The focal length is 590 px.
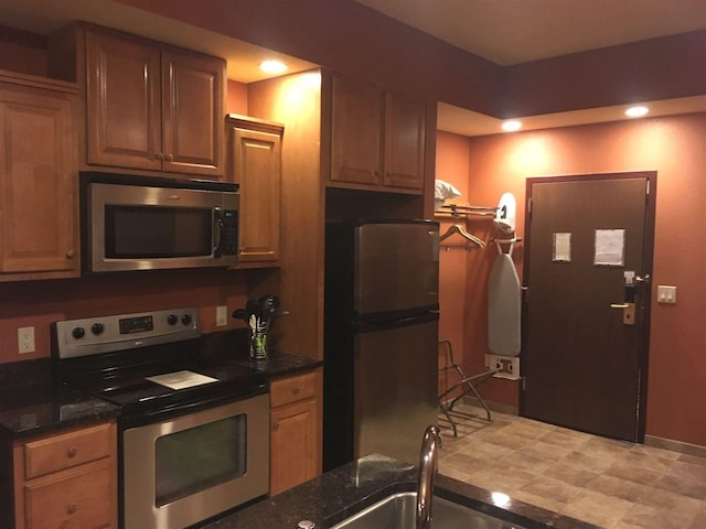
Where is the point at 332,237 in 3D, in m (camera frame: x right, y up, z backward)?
(-0.11, 0.15, -3.30)

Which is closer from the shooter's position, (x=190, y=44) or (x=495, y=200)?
(x=190, y=44)

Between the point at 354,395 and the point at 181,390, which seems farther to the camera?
the point at 354,395

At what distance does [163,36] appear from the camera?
2.63 m

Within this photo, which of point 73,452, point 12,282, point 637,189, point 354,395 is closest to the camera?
point 73,452

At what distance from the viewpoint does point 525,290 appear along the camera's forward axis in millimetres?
4887

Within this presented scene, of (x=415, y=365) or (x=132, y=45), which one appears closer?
(x=132, y=45)

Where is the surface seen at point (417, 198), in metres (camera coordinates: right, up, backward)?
(0.42, 0.43, -3.88)

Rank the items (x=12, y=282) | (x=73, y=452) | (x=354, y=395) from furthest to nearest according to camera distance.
1. (x=354, y=395)
2. (x=12, y=282)
3. (x=73, y=452)

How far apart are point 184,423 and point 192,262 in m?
0.76

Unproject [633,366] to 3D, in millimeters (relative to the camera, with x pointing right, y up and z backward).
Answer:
(2069, -752, -4363)

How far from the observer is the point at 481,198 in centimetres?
513

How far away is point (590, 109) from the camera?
4.03 meters

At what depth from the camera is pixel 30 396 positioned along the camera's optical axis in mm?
2393

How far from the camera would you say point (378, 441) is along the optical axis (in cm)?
337

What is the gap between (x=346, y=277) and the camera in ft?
10.6

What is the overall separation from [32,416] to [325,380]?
1.57m

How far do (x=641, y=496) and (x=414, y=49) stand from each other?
3019mm

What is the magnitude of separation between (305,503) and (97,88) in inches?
75.9

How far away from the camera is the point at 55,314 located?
2672 mm

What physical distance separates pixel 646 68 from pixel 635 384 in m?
2.22

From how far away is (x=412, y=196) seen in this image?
12.8 feet

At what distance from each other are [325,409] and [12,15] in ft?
7.94
